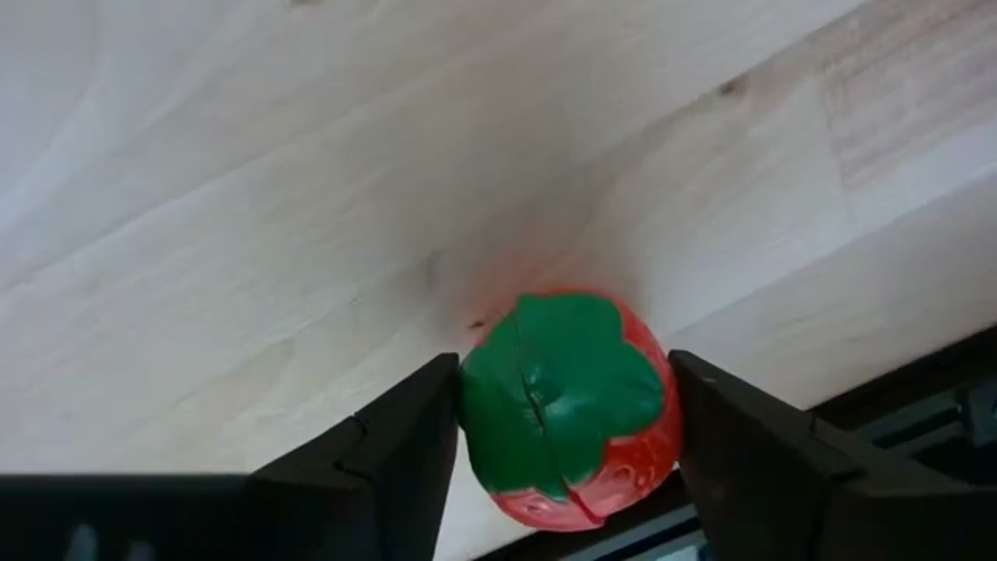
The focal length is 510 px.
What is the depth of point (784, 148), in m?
0.098
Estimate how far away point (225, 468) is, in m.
0.127
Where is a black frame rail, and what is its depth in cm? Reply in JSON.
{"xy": [935, 407], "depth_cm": 12.8}
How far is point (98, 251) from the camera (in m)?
0.098
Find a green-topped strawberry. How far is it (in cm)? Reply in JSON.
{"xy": [569, 409], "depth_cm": 8.1}
